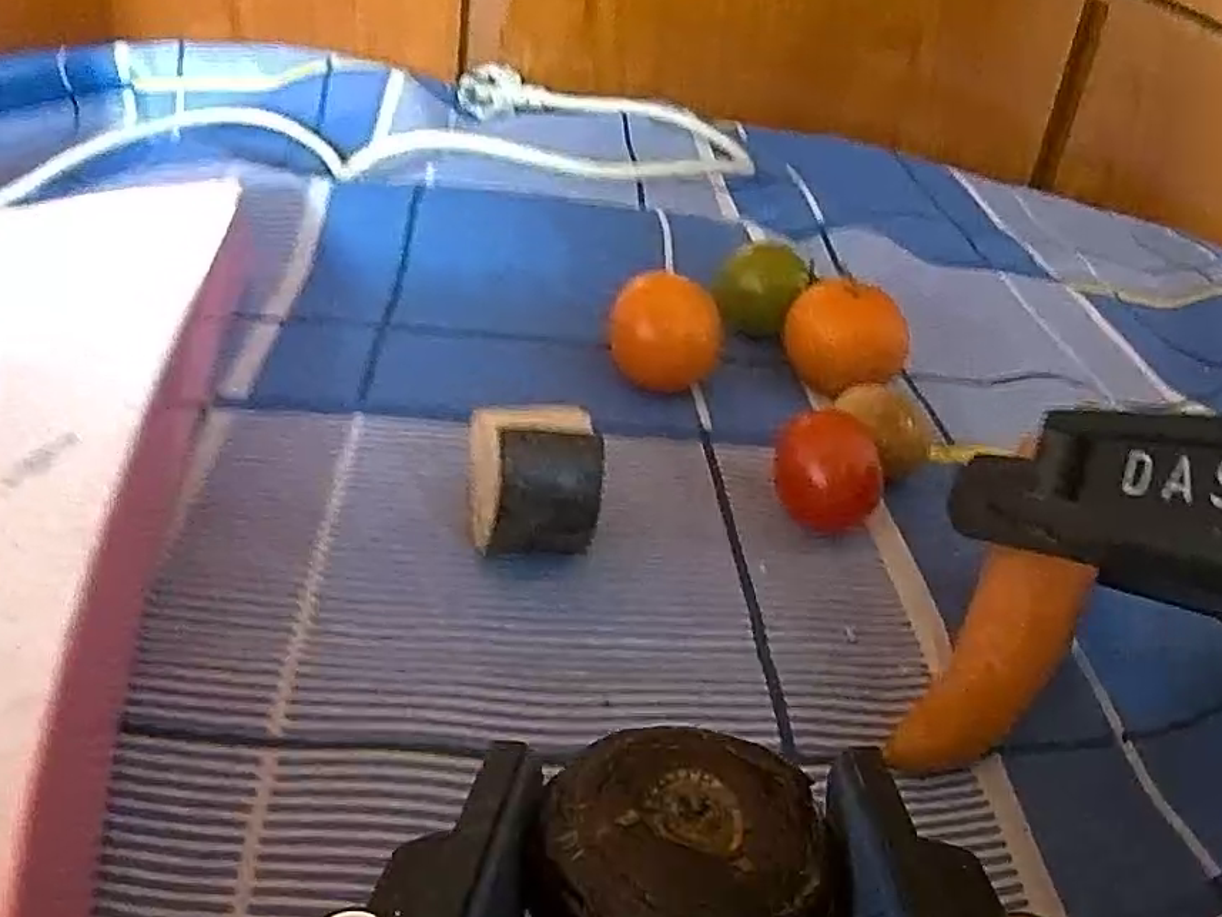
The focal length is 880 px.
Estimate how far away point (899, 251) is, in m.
0.37
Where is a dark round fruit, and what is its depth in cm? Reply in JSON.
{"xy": [685, 872], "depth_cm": 9.4}
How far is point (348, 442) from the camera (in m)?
0.21
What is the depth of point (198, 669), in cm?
14.6
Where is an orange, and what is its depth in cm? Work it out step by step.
Position in the image: (660, 317)
Edges: (665, 271), (665, 392)
Apparent span = 392 - 271 = 121 px
Actual span ≈ 3.6 cm
Depth = focal length × actual span / apparent span = 880 × 3.6 / 121 = 26.2 cm
